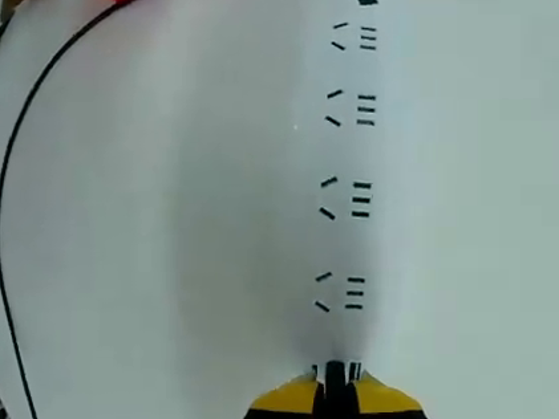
> Say which is more distant from the camera: point (203, 381) or point (445, 379).
Point (203, 381) sits farther back.
> How far off is point (341, 207) from whoever took this picture? Measure in centimeters. Round it.
Point (341, 207) sits about 12 centimeters away.
> Distance of point (203, 94) from camera < 9 centimeters? (yes/no)
No.
> Determine whether point (238, 369) is located at a distance greater than 8 centimeters from the camera. (yes/no)
Yes.
> Checking: how far is point (476, 326) from my camera right now? Measure in centimeters. Round it.
Roughly 11 centimeters.
> If I'm looking through this camera, how far away is point (526, 370)? Measure in centimeters. Round it.
Roughly 10 centimeters from the viewpoint.
> Please estimate how far point (476, 326) lies from point (445, 379). Measure in centimeters. Round it.
Best guess: 3 centimeters.
